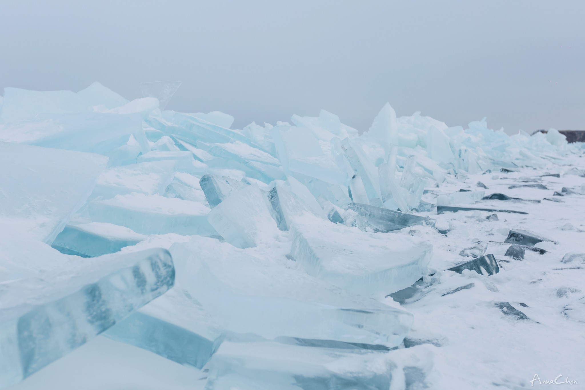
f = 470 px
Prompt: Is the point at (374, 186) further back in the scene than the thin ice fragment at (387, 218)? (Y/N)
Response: Y

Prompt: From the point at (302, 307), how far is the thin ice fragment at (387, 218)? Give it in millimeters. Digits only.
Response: 2375

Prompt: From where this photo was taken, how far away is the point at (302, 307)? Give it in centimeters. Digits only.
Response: 168.6

